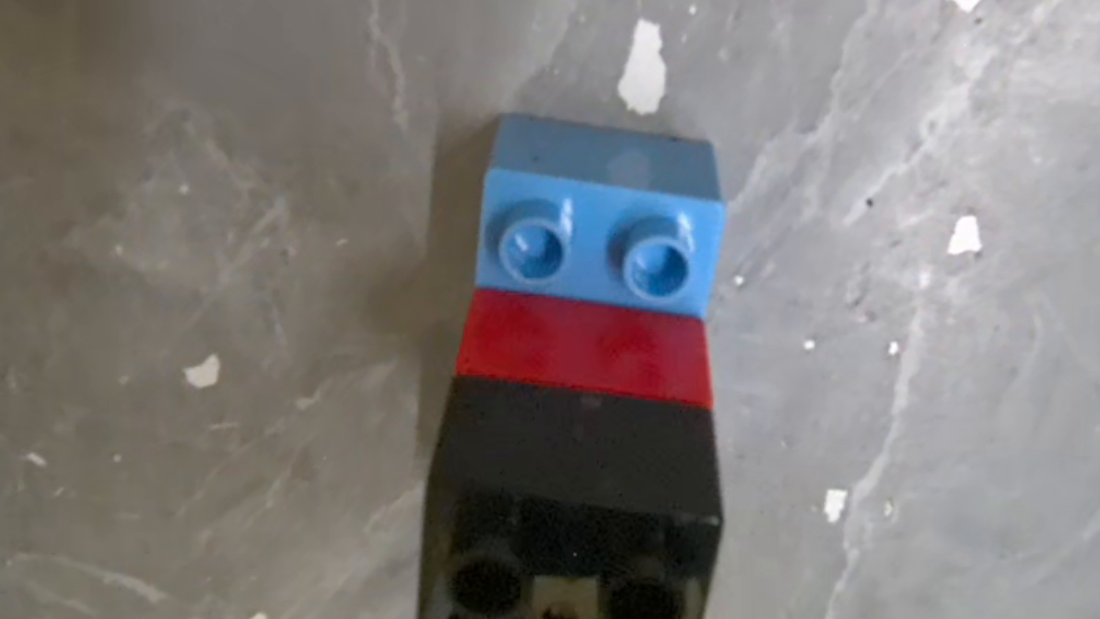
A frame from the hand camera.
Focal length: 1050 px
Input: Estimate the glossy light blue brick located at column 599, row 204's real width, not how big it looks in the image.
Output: ~1.2 inches
